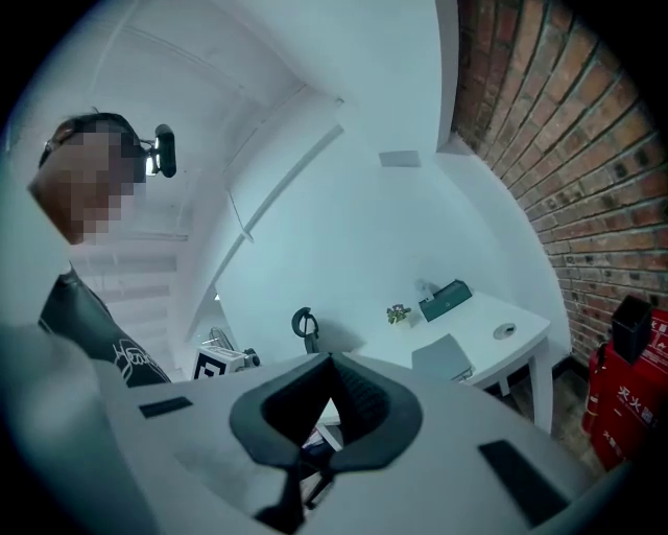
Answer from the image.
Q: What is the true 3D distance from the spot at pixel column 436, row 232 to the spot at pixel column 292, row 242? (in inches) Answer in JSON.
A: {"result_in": 37.3}
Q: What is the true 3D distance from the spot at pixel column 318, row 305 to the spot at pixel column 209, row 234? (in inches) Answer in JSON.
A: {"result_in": 69.1}
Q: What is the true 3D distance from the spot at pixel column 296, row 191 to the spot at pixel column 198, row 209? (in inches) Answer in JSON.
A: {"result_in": 74.8}
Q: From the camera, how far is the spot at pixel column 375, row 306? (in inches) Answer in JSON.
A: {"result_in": 35.5}
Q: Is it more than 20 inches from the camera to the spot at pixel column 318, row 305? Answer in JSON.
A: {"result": true}
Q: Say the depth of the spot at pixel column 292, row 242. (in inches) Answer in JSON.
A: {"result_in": 45.2}
